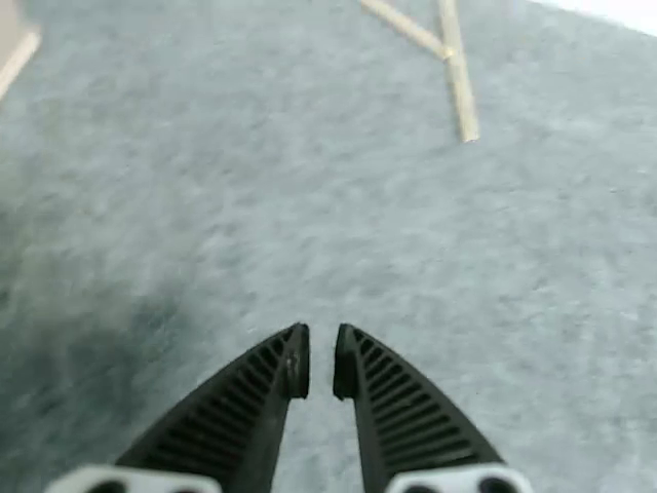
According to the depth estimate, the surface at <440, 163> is 11.6 inches from the camera.
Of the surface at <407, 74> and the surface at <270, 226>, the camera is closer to the surface at <270, 226>.
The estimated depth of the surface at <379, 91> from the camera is 12.4 inches.
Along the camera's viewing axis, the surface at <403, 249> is 10.2 inches out.
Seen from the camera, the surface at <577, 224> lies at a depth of 11.7 inches.
